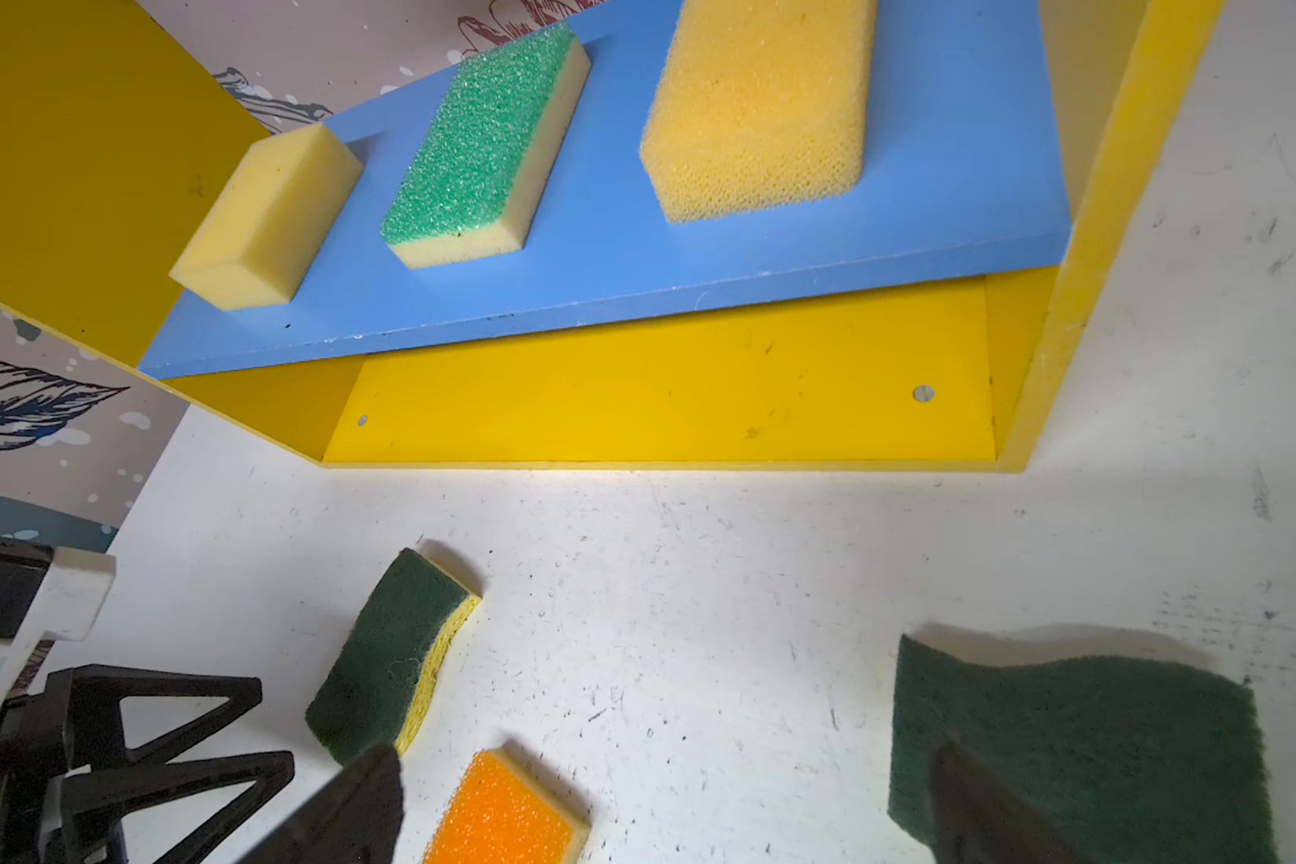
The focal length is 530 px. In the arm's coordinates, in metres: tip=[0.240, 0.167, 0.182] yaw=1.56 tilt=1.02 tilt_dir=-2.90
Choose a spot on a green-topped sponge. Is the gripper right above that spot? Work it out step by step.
Green-topped sponge: pixel (475, 182)
Going straight down, the gripper lands at: (804, 772)
Offset right in the picture ≈ -0.084 m
Offset up in the picture ≈ 0.202 m
Picture right, in the arm's axes = (cos(yaw), sin(yaw)) = (cos(1.56), sin(1.56)) = (0.011, 1.000)
Picture up, in the arm's axes = (-sin(yaw), cos(yaw)) = (-1.000, 0.011)
Move = offset right · picture right + offset up · picture up = -0.084 · (0.011, 1.000) + 0.202 · (-1.000, 0.011) = (-0.203, -0.082) m
New position = tip + move = (0.240, 0.167) + (-0.203, -0.082) = (0.037, 0.085) m
Length of the move = √((-0.203)² + (-0.082)²) = 0.219 m
Lined up (within 0.02 m)? 0.219 ≥ 0.02, so no
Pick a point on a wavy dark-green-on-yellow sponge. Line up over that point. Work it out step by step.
Wavy dark-green-on-yellow sponge: pixel (1126, 743)
Going straight down, the gripper lands at: (804, 772)
Offset right in the picture ≈ 0.115 m
Offset up in the picture ≈ 0.007 m
Picture right, in the arm's axes = (cos(yaw), sin(yaw)) = (cos(1.56), sin(1.56)) = (0.011, 1.000)
Picture up, in the arm's axes = (-sin(yaw), cos(yaw)) = (-1.000, 0.011)
Move = offset right · picture right + offset up · picture up = 0.115 · (0.011, 1.000) + 0.007 · (-1.000, 0.011) = (-0.006, 0.115) m
New position = tip + move = (0.240, 0.167) + (-0.006, 0.115) = (0.234, 0.282) m
Length of the move = √((-0.006)² + 0.115²) = 0.115 m
Lined up before the move (within 0.02 m)? 0.115 ≥ 0.02, so no
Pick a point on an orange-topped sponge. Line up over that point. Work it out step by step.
Orange-topped sponge: pixel (506, 844)
Going straight down, the gripper lands at: (804, 772)
Offset right in the picture ≈ -0.140 m
Offset up in the picture ≈ -0.028 m
Picture right, in the arm's axes = (cos(yaw), sin(yaw)) = (cos(1.56), sin(1.56)) = (0.011, 1.000)
Picture up, in the arm's axes = (-sin(yaw), cos(yaw)) = (-1.000, 0.011)
Move = offset right · picture right + offset up · picture up = -0.140 · (0.011, 1.000) + (-0.028) · (-1.000, 0.011) = (0.026, -0.140) m
New position = tip + move = (0.240, 0.167) + (0.026, -0.140) = (0.266, 0.027) m
Length of the move = √(0.026² + (-0.140)²) = 0.142 m
Lined up before the move (within 0.02 m)? 0.142 ≥ 0.02, so no
